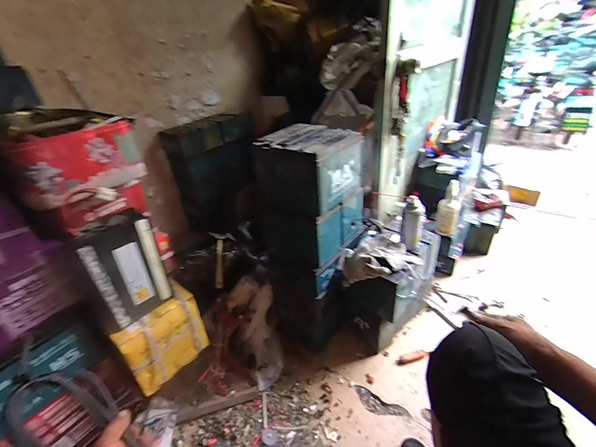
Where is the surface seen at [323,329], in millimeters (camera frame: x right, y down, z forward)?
(94, 387, 1077)

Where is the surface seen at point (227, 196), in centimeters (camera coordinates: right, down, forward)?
(-30.7, -11.5, 127.9)

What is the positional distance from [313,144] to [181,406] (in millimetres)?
910

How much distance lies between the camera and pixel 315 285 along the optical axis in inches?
35.54

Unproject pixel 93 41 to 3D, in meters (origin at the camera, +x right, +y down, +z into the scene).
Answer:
(-0.655, -0.581, 0.945)

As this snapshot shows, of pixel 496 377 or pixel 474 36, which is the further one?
pixel 474 36

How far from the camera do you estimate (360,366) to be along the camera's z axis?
3.255 feet

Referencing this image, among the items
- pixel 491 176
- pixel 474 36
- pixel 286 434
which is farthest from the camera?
pixel 491 176

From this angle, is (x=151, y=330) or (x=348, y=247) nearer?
(x=151, y=330)

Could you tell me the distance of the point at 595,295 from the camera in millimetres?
1107

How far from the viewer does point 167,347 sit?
0.76 m

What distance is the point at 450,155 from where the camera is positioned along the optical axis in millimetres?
1291

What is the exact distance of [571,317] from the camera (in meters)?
1.06

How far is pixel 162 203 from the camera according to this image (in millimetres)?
1304

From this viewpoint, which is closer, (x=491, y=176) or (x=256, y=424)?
(x=256, y=424)

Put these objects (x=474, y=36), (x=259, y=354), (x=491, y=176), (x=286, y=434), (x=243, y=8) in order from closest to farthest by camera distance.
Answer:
(x=286, y=434)
(x=259, y=354)
(x=474, y=36)
(x=243, y=8)
(x=491, y=176)

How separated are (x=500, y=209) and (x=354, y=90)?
2.815 ft

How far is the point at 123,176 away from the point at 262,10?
981 millimetres

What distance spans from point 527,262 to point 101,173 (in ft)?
5.36

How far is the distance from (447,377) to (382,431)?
0.50 m

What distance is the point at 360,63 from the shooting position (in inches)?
40.10

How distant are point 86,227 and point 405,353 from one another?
0.99 meters

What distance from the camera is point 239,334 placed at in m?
1.03
